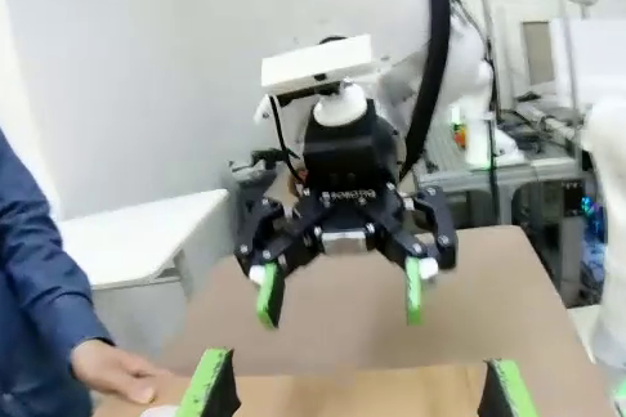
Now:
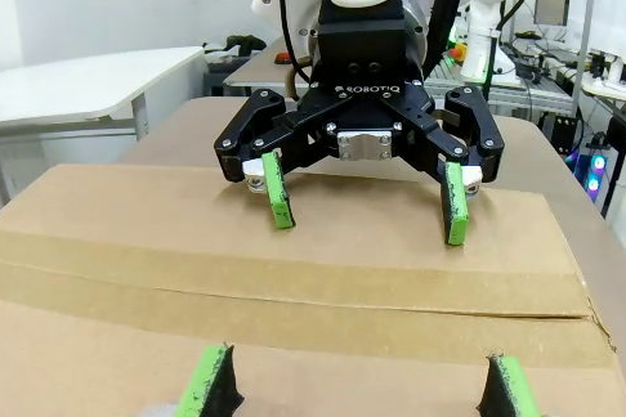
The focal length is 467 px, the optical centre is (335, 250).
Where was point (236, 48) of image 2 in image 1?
[261, 162]
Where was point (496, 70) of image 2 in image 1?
[498, 151]
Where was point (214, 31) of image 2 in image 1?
[235, 151]
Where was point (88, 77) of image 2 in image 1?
[126, 237]
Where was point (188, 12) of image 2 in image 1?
[209, 135]
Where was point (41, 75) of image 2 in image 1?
[83, 234]
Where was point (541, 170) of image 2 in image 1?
[520, 285]
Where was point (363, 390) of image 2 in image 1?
out of view
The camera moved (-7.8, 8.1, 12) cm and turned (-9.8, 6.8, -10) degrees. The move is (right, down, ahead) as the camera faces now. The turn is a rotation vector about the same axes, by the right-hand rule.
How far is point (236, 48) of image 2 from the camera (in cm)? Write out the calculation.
Match in image 1: (261, 162)
Lens distortion: too large to triangulate
Depth ~ 284.6 cm
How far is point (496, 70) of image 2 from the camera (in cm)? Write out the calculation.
Match in image 1: (498, 151)
Lens distortion: too large to triangulate
Depth ~ 151.7 cm
